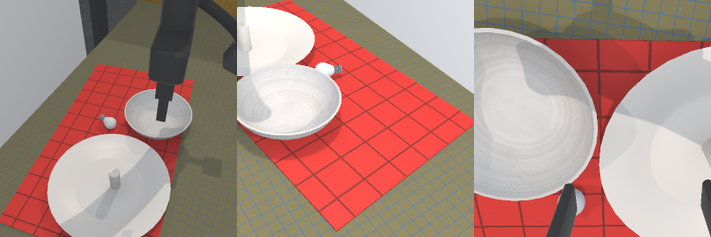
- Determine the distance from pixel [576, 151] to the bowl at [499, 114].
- 7.9 cm
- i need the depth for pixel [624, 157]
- 27.6 cm
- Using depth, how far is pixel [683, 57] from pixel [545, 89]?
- 12.4 cm
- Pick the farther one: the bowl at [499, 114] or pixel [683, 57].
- the bowl at [499, 114]
